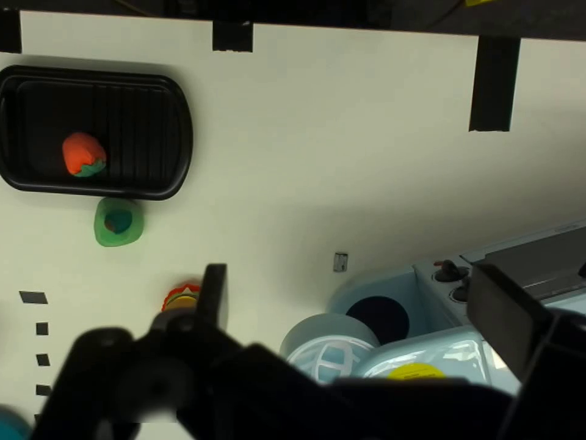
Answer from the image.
Compared with pixel [218, 357], pixel [330, 292] is farther from the lens by 52.8 centimeters.
Compared with pixel [442, 309], pixel [33, 283] is farther from the lens by 13.5 centimeters.
Measured in 3D, the distance from pixel [143, 245] to pixel [521, 130] is 51.0 centimeters.
Pixel [19, 63] has a depth from the camera of 54.1 centimeters.
As far as I can tell, pixel [521, 130] is 58.2 centimeters from the camera.
The range from the camera to pixel [143, 245] is 60.1 centimeters.
The Euclidean distance from pixel [33, 283] to pixel [442, 309] measures 54.1 centimeters.
